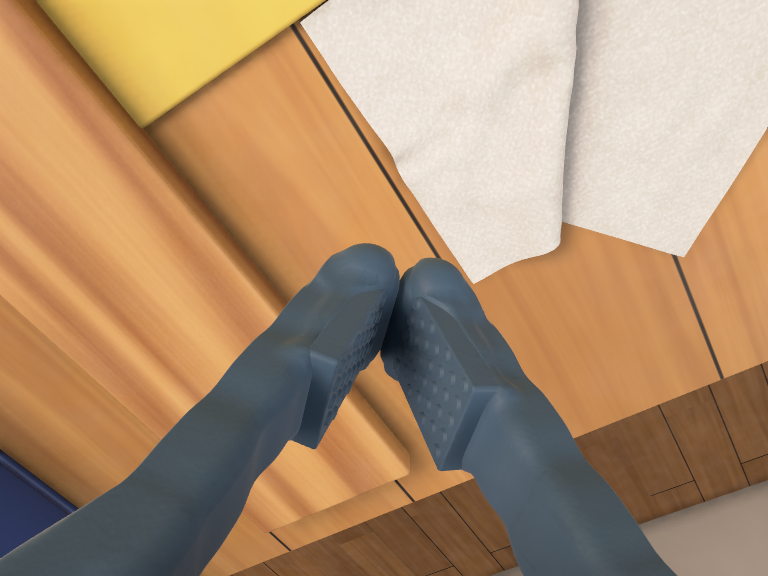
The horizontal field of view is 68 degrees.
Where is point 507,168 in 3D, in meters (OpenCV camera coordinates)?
(0.066, -0.064, 0.302)

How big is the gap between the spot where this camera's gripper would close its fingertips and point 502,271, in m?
0.22

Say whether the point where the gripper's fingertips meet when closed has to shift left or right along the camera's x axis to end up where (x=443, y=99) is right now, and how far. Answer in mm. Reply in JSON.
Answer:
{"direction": "right", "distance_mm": 29}

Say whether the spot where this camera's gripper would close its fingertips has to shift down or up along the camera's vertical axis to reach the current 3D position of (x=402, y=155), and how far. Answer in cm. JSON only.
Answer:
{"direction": "up", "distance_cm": 7.3}

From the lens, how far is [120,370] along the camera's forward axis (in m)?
0.35

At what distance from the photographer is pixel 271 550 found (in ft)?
1.57

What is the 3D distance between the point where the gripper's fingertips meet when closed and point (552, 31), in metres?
0.19

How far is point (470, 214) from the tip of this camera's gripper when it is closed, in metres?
0.20

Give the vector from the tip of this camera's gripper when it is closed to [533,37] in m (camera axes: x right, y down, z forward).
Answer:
(0.068, -0.118, 0.126)

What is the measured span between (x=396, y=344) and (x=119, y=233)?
23.4 cm

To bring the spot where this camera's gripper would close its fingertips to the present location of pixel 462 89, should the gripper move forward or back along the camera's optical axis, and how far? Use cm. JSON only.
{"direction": "forward", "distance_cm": 14.7}

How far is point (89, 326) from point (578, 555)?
328 millimetres

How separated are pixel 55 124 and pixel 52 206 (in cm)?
4.5

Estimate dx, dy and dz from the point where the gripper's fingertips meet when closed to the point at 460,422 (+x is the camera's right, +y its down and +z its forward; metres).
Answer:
(0.012, 0.021, -0.035)

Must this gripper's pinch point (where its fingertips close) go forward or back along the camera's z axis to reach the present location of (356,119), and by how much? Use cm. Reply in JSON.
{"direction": "forward", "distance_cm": 16.0}

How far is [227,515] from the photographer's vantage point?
0.08 metres

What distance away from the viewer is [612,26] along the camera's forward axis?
0.27m

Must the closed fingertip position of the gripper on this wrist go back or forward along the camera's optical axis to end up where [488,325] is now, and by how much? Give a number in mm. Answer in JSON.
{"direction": "back", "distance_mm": 17}

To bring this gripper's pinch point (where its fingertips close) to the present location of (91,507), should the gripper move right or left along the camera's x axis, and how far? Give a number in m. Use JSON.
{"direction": "left", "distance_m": 0.034}

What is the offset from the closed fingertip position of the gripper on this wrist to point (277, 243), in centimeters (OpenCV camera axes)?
(-6.4, -2.9, 19.7)
